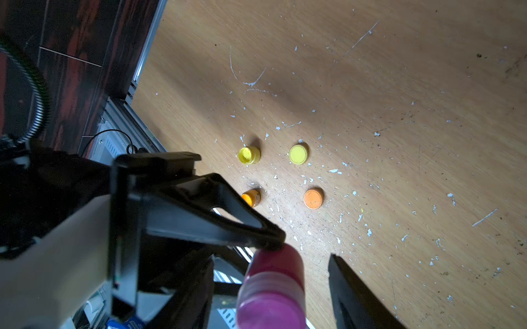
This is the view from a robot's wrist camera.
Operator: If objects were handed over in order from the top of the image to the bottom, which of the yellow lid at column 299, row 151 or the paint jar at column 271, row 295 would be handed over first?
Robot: the yellow lid
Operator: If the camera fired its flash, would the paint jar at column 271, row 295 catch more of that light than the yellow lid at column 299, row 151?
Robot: yes
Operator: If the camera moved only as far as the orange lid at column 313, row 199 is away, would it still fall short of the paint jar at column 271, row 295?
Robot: no
